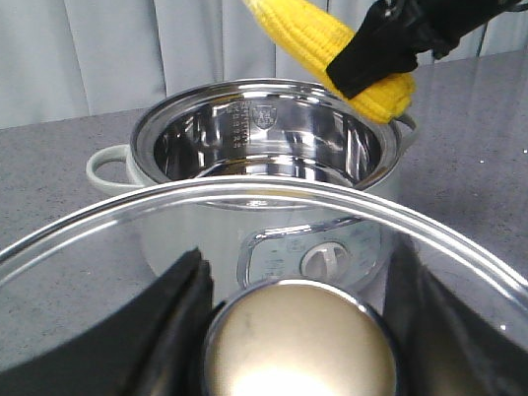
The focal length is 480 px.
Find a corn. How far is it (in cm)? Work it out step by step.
Location: (311, 34)
Endpoints: (305, 67), (340, 22)
Size in the image = √((340 - 305)² + (67 - 22)²) = 57 px
Actual size ≈ 4.5 cm
Distance = focal length × actual size / size in the image = 480 × 4.5 / 57 = 37.9 cm
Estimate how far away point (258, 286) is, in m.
0.100
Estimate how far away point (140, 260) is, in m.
0.475
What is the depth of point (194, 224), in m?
0.340
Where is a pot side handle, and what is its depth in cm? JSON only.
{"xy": [116, 153], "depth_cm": 41.5}
